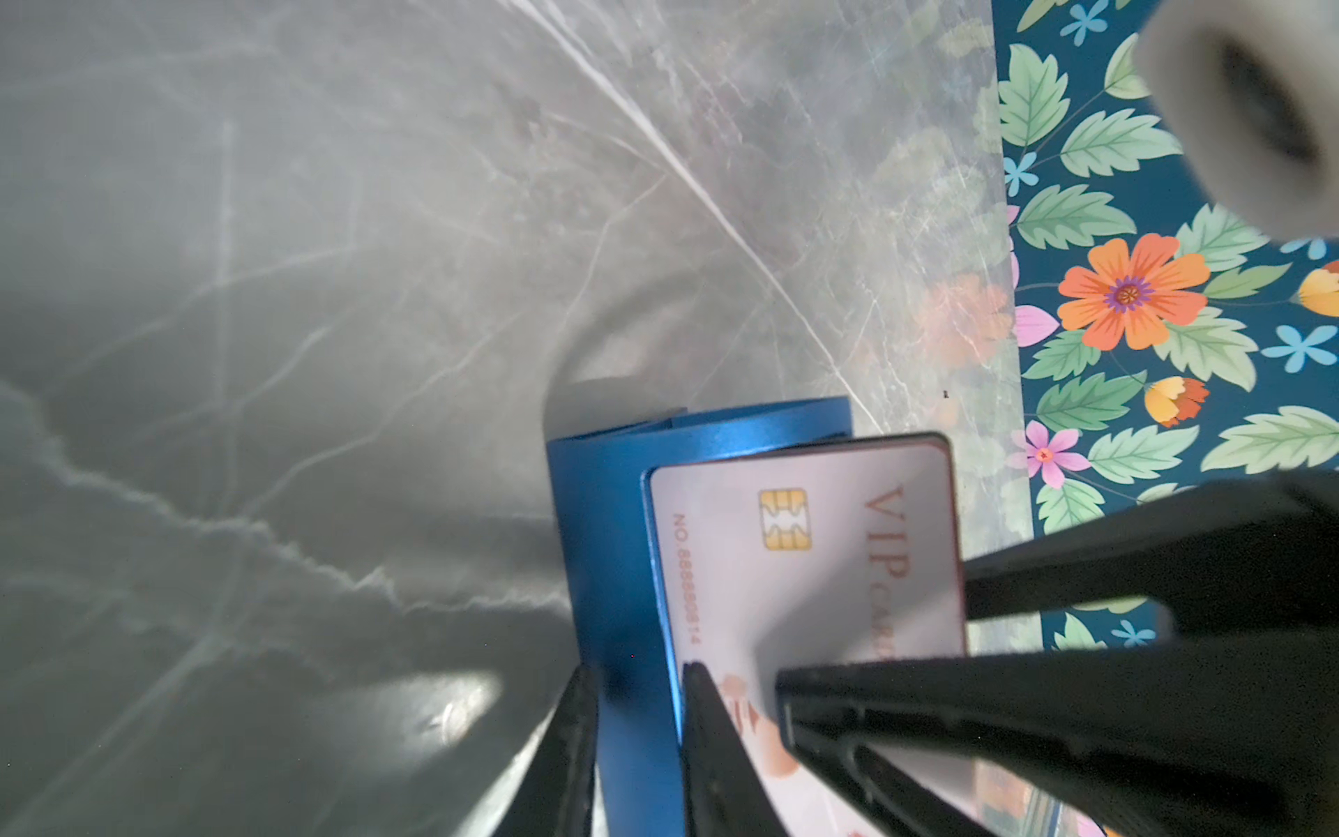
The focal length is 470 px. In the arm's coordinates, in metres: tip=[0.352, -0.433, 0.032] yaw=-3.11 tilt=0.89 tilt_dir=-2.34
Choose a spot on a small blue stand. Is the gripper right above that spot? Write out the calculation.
Small blue stand: at (616, 552)
Where the gripper would land: (640, 692)
Gap right in the picture ~ -0.008 m
Gap up in the picture ~ 0.027 m
Picture right, in the arm's axes = (cos(yaw), sin(yaw)) = (cos(-3.11), sin(-3.11)) = (-1.000, -0.032)
Picture up, in the arm's axes = (-sin(yaw), cos(yaw)) = (0.032, -1.000)
Move = gap right * picture right + gap up * picture up = -0.008 * (-1.000, -0.032) + 0.027 * (0.032, -1.000) = (0.009, -0.027) m
Target = tip + move = (0.352, -0.433) + (0.009, -0.027) = (0.361, -0.460) m
Distance to move = sqrt(0.009**2 + (-0.027)**2) = 0.028 m
Lined up (within 0.02 m)? 0.028 >= 0.02, so no
